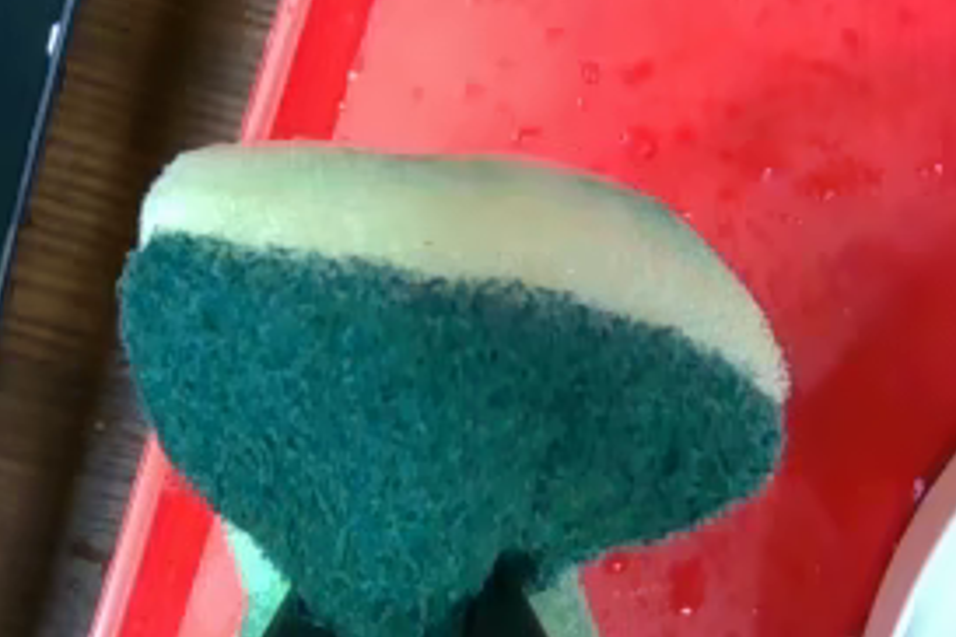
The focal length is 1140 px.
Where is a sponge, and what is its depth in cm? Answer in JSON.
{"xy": [460, 362], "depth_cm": 8.1}
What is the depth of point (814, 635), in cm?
20.4
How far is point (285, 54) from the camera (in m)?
0.166
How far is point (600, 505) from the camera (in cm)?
8.6
